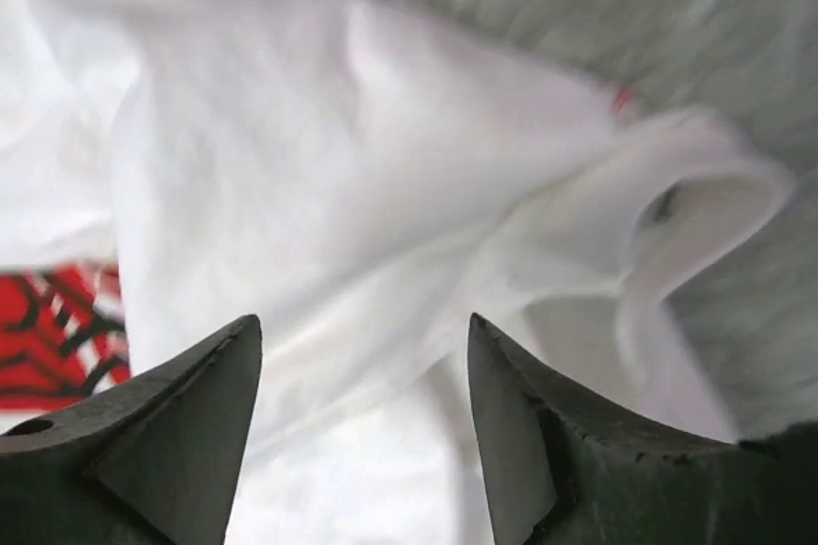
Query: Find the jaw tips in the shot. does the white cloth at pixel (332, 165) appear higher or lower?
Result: Higher.
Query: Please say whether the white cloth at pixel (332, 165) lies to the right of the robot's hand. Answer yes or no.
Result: No.
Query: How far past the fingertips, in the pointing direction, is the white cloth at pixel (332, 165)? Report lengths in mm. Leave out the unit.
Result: 64
